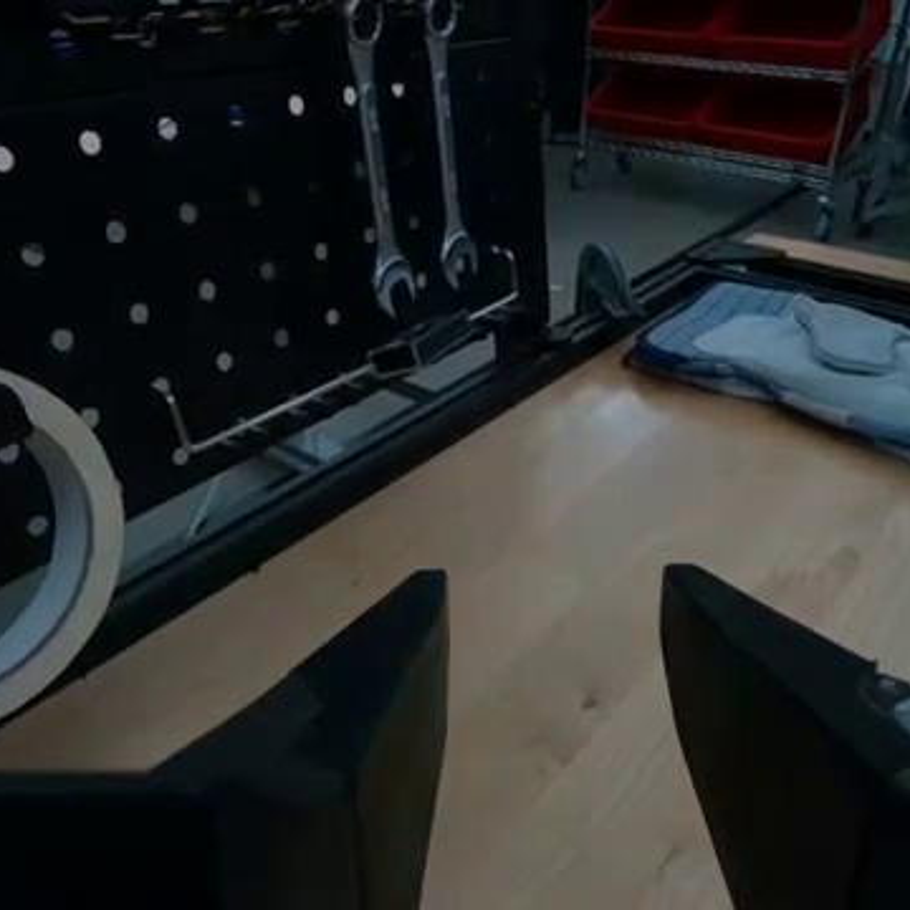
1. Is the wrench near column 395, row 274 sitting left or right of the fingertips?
left
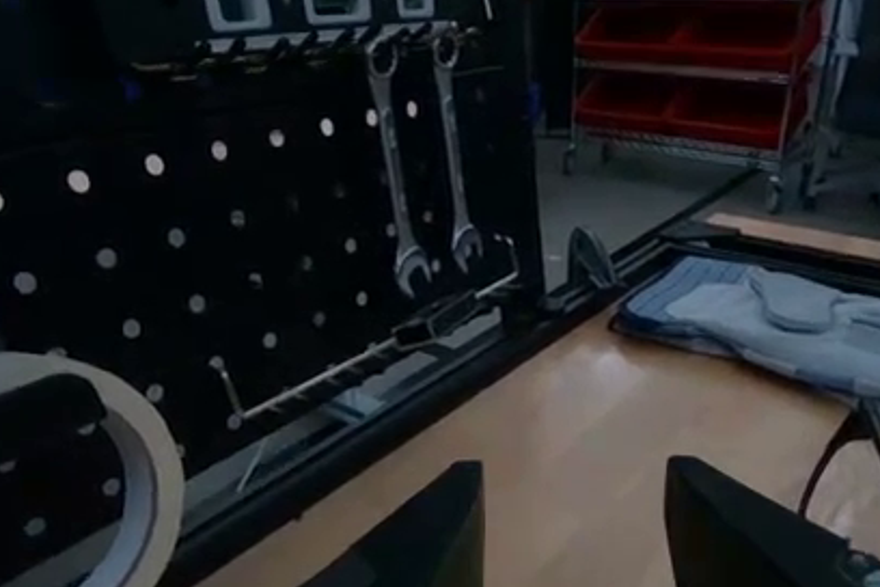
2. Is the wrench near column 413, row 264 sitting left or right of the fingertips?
left
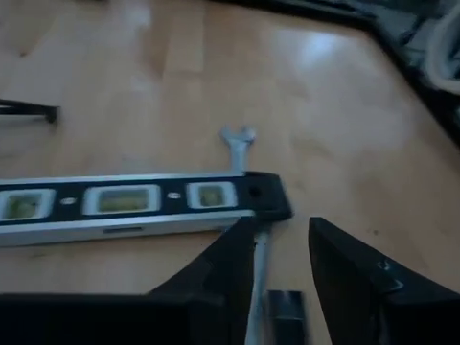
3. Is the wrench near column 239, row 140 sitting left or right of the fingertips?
left
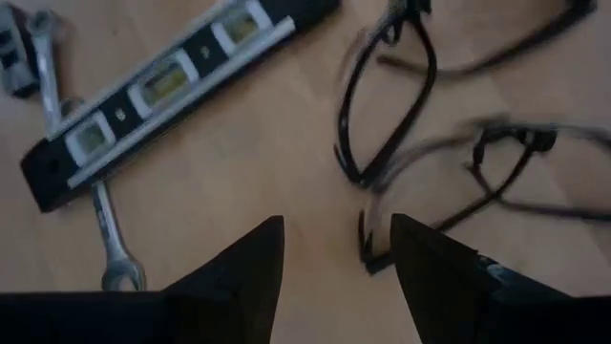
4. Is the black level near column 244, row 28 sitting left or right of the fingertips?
left
